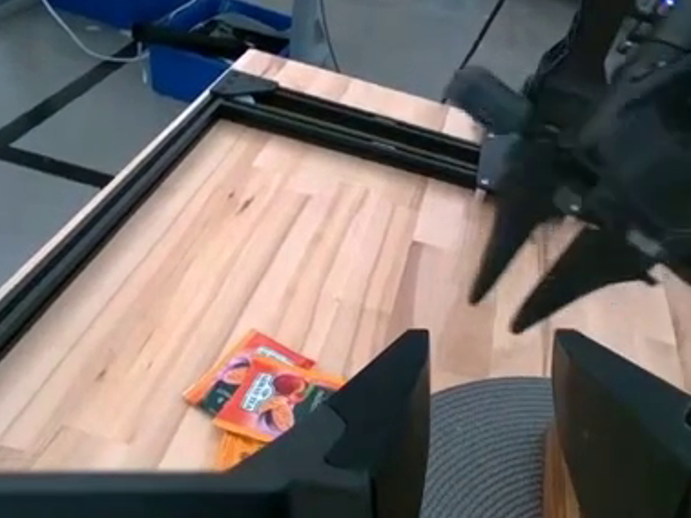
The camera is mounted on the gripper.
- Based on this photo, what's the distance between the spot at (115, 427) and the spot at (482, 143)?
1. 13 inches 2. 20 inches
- 2
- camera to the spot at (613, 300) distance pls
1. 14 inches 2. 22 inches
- 2
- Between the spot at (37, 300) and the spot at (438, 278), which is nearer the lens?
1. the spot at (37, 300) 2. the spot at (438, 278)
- 1
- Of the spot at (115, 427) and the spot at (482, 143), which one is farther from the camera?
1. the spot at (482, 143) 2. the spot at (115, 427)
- 1
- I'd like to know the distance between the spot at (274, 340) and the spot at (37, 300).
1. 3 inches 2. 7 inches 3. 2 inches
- 2
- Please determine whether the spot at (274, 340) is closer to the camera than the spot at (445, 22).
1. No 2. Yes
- 2
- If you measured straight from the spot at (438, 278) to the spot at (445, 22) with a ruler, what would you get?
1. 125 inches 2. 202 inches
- 1
